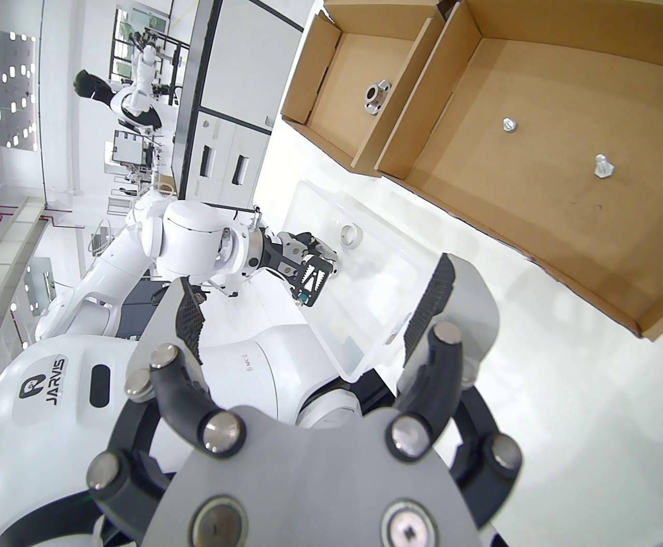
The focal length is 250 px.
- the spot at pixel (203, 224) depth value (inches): 12.3
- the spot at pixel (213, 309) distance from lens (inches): 154.2
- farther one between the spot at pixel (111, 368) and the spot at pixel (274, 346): spot at pixel (274, 346)
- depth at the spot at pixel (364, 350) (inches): 17.6
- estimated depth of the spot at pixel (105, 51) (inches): 153.9
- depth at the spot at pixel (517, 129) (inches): 10.4
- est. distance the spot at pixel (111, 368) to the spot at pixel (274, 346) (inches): 10.3
